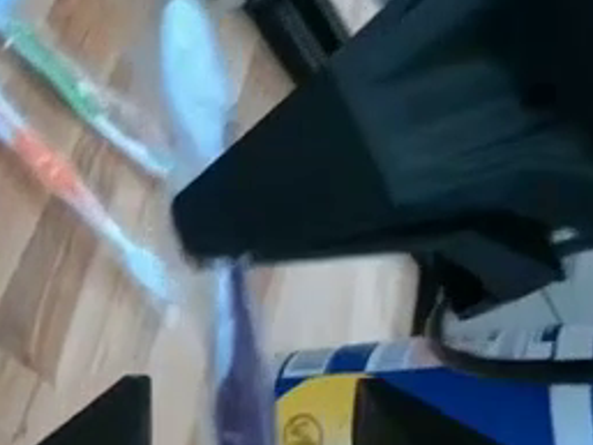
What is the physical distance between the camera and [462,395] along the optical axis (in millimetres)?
360

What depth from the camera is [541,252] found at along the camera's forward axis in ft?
0.512

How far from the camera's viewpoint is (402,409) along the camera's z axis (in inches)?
3.65

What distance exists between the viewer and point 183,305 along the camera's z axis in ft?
1.277

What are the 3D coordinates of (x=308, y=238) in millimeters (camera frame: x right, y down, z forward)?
(2, 3, 133)

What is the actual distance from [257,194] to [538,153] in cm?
4.5

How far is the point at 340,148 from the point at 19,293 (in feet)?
0.689

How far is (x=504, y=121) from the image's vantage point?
0.437ft

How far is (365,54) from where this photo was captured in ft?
0.439

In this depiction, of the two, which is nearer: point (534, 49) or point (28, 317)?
point (534, 49)

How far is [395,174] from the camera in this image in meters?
0.129

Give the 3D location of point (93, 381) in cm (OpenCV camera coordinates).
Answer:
(-9.1, 7.1, 32.3)

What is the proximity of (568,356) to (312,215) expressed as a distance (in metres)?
0.251

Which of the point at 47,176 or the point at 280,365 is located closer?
the point at 47,176

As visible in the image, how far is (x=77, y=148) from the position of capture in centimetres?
34.4

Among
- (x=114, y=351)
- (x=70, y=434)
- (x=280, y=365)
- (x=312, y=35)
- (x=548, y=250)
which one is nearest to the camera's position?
(x=70, y=434)

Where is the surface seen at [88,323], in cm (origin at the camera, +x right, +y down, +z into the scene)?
(-9.4, 4.6, 32.7)

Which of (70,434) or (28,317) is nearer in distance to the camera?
(70,434)

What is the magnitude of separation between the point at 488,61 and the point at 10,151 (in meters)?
0.231

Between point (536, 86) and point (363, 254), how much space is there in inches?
1.69

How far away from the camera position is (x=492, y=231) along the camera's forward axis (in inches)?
5.99

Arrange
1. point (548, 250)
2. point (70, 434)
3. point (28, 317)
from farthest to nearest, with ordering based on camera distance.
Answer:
point (28, 317) > point (548, 250) > point (70, 434)

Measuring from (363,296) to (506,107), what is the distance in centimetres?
44.5
